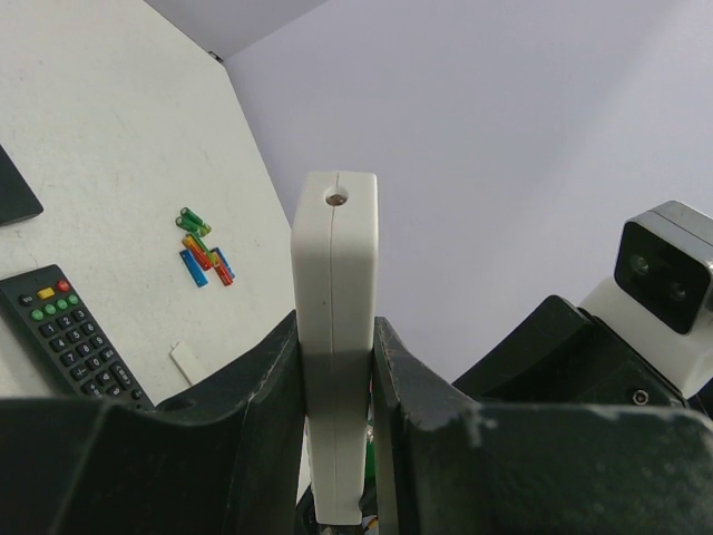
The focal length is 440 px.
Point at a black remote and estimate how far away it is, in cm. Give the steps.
Location: (52, 320)
Edges: (43, 366), (100, 329)
Size in the image = sqrt((100 - 43)^2 + (366 - 329)^2) = 68 px
Real size: about 4.2 cm
Distance from the camera = focal length * real size / size in the image = 440 * 4.2 / 68 = 27.2 cm
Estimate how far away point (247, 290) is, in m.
0.58
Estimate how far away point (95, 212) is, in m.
0.37
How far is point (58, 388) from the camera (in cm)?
27.4
